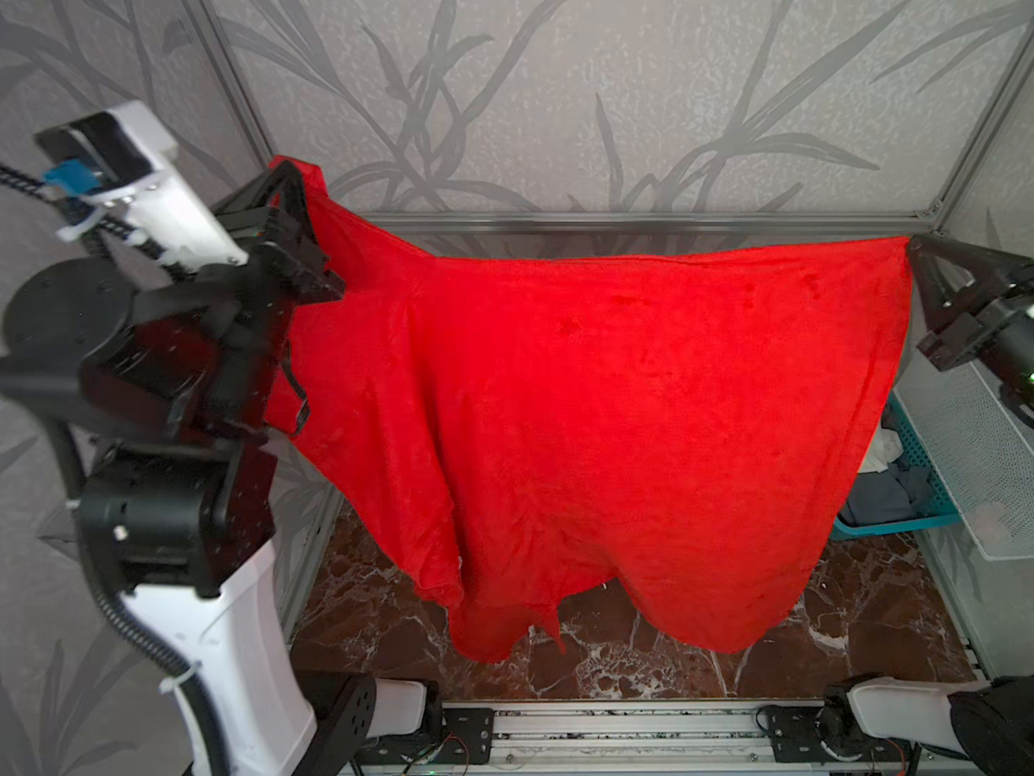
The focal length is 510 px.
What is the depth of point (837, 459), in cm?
48.0
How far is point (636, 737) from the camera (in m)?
0.764
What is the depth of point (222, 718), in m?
0.329
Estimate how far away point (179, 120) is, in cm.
71.7
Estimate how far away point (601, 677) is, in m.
0.808
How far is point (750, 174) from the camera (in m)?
0.935
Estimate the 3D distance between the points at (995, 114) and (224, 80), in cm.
120.4
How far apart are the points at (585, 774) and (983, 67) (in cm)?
123.2
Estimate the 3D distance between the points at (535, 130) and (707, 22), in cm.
30.2
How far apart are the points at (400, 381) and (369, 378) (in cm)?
2.6
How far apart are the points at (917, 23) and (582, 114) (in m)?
0.512
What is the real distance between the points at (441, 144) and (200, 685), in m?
0.855
